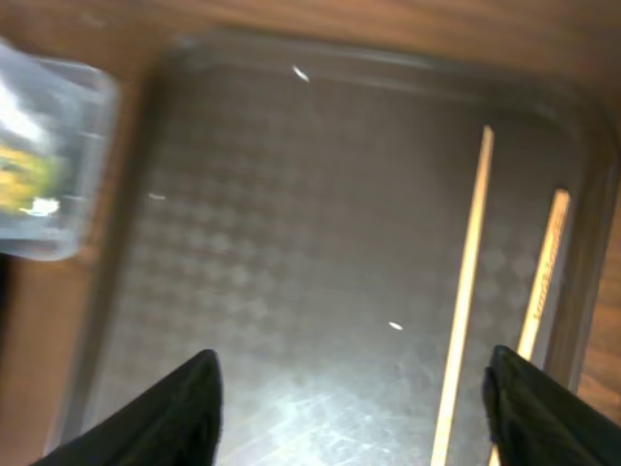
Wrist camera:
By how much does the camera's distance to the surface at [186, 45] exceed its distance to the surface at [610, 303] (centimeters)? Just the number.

8

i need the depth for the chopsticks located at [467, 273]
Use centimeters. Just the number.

24

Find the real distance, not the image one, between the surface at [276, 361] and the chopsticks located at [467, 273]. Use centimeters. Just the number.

13

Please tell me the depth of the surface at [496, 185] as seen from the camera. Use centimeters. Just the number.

24

